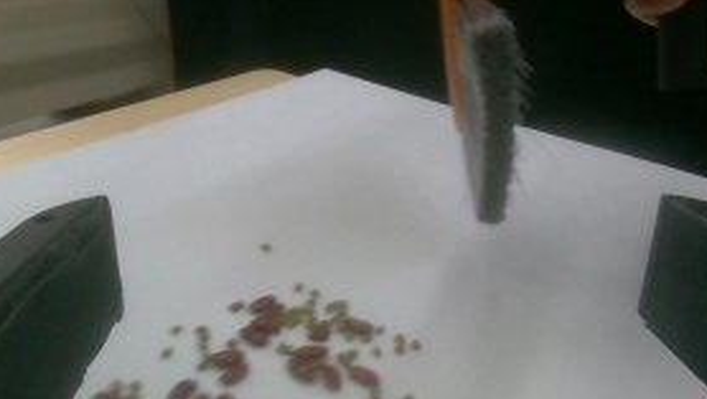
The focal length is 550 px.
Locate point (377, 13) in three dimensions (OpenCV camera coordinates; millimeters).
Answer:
(56, -442, 1302)

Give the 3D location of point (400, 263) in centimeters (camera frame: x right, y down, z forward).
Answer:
(2.9, 3.9, 34.7)

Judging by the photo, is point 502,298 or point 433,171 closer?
point 502,298

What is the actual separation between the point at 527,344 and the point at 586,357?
29mm

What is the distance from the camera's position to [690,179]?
47.6 cm

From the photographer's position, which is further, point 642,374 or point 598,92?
point 598,92

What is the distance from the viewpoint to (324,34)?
145.7 centimetres

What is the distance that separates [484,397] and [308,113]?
0.356 meters

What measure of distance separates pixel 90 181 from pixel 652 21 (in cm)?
37.3

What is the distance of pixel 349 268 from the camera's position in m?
0.337

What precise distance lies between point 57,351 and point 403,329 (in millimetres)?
240

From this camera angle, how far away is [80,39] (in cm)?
146.4

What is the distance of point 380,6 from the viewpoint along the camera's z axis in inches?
50.69

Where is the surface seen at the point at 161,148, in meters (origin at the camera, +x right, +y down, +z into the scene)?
(-0.163, -0.043, 0.458)

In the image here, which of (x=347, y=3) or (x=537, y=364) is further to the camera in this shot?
(x=347, y=3)

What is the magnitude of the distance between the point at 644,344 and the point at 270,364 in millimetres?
195

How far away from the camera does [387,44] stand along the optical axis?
4.256 feet

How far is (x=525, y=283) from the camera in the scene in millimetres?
338

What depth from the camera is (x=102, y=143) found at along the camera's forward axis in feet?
1.499

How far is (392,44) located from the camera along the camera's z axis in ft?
4.225

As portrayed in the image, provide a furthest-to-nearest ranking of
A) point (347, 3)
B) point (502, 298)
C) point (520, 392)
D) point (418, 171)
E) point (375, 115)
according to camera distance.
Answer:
point (347, 3) → point (375, 115) → point (418, 171) → point (502, 298) → point (520, 392)

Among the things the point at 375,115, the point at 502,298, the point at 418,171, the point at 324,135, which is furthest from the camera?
the point at 375,115

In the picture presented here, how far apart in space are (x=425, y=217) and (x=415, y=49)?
91.7 centimetres
